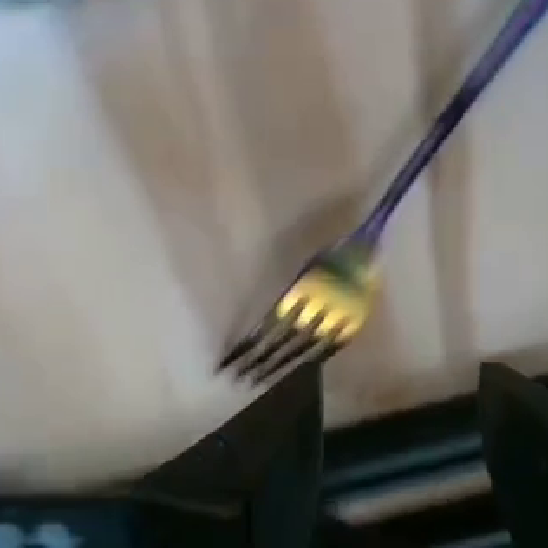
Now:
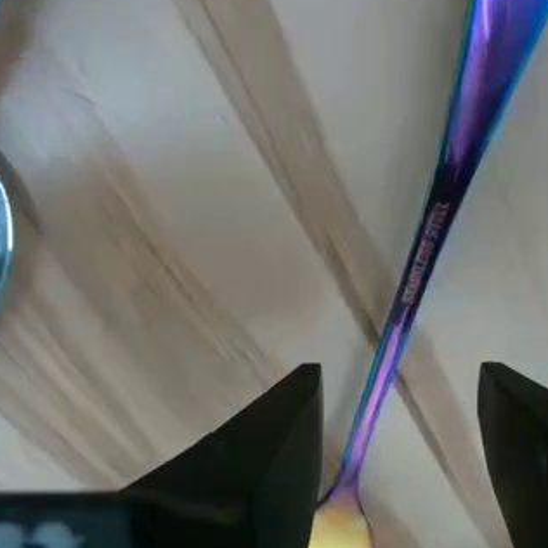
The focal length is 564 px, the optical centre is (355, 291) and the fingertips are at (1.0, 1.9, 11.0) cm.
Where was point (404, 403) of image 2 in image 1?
[426, 195]
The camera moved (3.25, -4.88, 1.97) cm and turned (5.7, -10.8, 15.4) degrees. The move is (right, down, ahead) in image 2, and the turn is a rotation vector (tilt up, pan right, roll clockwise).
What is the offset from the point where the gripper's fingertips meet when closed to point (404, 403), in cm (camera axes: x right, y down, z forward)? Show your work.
Same point in image 1: (426, 195)
Lens distortion: small
With the camera's turn undone = (426, 195) rotated by (-5.7, 10.8, -15.4) degrees = (513, 219)
Parallax in y = 219 − 403 = -184 px
Pixels from centre = 219 − 291 = -72 px
Depth = (focal length × move down − pixels from centre × move ahead) ÷ parallax = (564 × (-4.88) − (-72) × 1.97) ÷ (-184) = (-2752.32 − (-141.84)) ÷ (-184) = -2610.48 ÷ (-184) = 14.2 cm
Right of the camera = (x − centre x) × depth ÷ focal length = (404 − 355) × 14.2 ÷ 564 = 1.2 cm
Down from the camera = (y − centre y) × depth ÷ focal length = (403 − 291) × 14.2 ÷ 564 = 2.8 cm
Offset = (right, down, depth) − fingertips = (1.2, 2.8, 14.2) − (1.0, 1.9, 11.0) = (0.2, 0.9, 3.2) cm
Would the fingertips close on that exact spot? no
